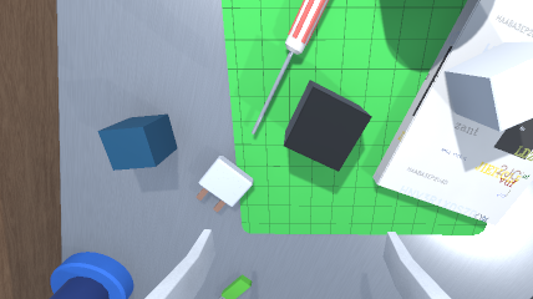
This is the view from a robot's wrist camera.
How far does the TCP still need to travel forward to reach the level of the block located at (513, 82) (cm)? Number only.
5.9
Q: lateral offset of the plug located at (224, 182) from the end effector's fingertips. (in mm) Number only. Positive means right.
-75
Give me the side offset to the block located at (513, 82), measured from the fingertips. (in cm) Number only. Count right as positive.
13.5
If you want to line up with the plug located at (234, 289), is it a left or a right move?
left
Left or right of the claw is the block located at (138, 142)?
left
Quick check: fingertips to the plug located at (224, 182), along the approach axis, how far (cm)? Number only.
12.1
